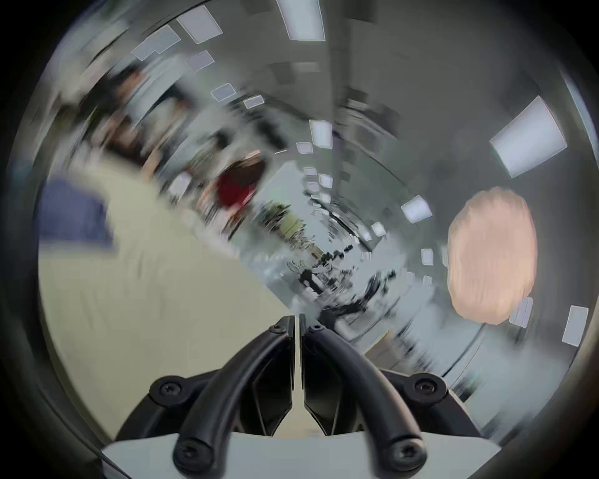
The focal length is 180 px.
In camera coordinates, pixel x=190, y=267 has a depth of 659 millimeters.
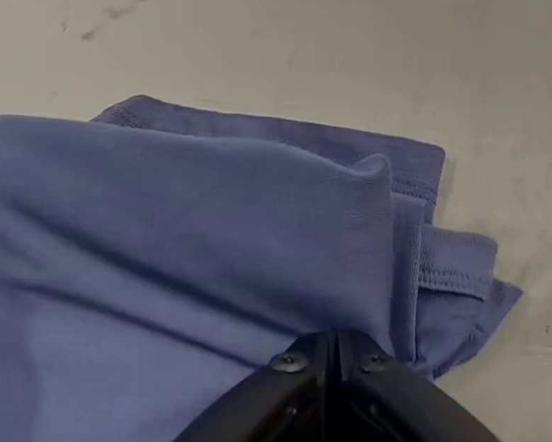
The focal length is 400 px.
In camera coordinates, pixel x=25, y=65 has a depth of 367 millimeters.
